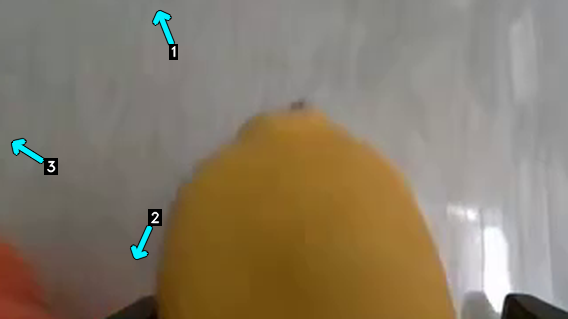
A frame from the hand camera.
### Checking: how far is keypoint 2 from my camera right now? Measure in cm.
12.4

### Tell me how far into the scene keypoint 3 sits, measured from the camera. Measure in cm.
13.4

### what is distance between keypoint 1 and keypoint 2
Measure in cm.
5.6

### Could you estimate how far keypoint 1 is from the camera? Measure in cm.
13.7

